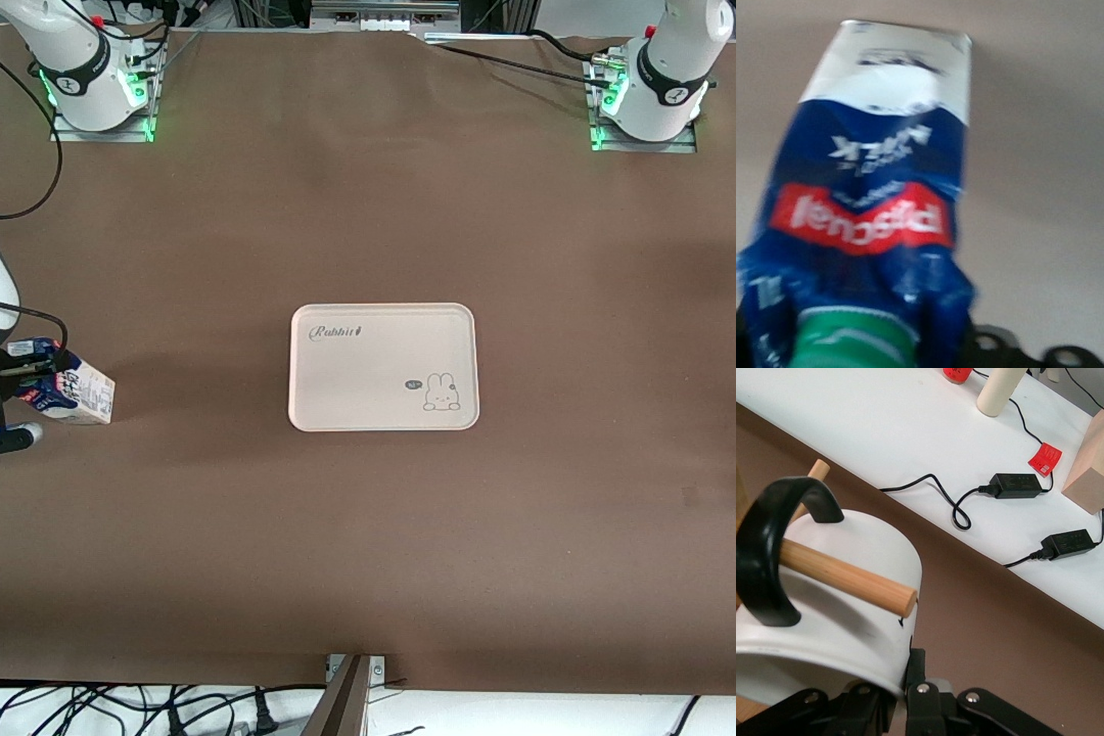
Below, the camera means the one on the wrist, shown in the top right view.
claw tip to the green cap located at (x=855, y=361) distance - 2.5 inches
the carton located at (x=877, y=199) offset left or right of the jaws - 0.3 inches right
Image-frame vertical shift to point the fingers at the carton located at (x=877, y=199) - up
